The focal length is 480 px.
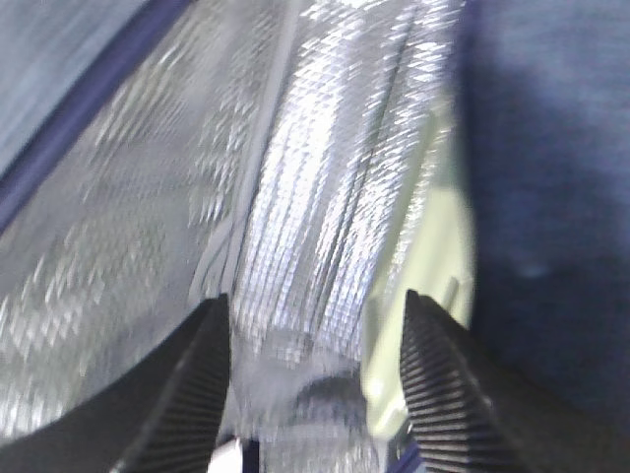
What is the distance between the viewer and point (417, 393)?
0.342 ft

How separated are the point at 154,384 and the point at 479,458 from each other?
5.1 centimetres

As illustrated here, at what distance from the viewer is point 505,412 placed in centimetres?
6.9

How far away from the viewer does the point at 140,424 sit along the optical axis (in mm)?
67

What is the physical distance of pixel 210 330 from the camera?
0.10m

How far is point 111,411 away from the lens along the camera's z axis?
0.07 metres

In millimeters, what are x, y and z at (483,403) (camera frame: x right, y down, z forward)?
(25, 28, 73)

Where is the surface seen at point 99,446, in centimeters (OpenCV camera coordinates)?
(-2.7, 2.8, 6.1)

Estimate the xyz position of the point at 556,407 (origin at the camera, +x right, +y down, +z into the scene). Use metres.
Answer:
(0.036, 0.028, 0.073)

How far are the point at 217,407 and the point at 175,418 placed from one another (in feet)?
0.11

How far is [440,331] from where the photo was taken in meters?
0.10

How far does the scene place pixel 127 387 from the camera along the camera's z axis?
79 millimetres

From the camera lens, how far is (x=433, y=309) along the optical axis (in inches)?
4.18

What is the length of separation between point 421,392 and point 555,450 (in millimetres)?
44

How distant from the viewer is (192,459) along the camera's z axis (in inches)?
3.48

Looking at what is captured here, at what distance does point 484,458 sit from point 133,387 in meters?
0.05
